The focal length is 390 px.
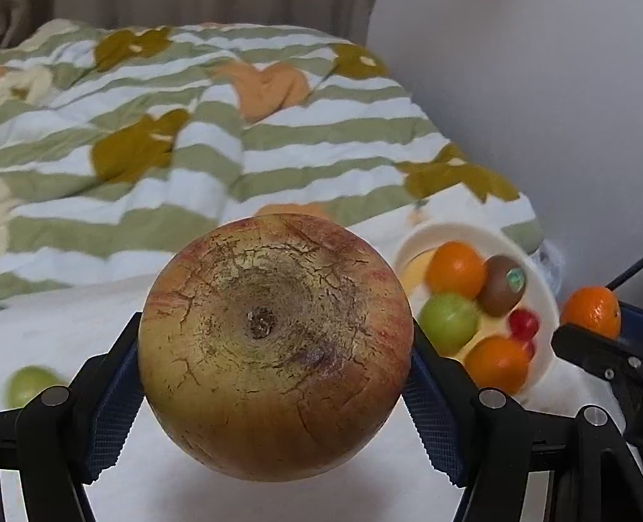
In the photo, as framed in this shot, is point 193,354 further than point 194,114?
No

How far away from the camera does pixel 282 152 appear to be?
0.740 metres

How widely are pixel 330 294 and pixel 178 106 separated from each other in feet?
2.521

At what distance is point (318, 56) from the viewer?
0.940 meters

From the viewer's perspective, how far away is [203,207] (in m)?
0.539

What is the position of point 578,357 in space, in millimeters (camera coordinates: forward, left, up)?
(154, -125, -50)

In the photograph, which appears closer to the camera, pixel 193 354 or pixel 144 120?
pixel 193 354

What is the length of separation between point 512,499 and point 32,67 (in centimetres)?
110.3

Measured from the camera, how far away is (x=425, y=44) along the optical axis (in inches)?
39.71

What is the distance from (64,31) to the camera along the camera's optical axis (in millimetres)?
783

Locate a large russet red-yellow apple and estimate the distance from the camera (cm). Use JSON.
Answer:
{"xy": [276, 346], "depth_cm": 7.5}

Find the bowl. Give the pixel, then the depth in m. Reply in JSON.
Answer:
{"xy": [545, 296], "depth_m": 0.366}

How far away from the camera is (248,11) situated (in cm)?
114.3

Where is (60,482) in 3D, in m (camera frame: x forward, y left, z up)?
(0.047, 0.042, -0.040)

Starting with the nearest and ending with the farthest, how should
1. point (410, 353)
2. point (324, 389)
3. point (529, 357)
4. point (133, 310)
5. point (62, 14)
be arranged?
point (324, 389) → point (410, 353) → point (133, 310) → point (529, 357) → point (62, 14)

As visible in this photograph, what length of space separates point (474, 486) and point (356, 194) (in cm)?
59.6

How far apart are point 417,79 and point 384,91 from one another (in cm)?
27.0

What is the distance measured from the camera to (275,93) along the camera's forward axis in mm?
802

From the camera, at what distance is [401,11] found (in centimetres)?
103.9
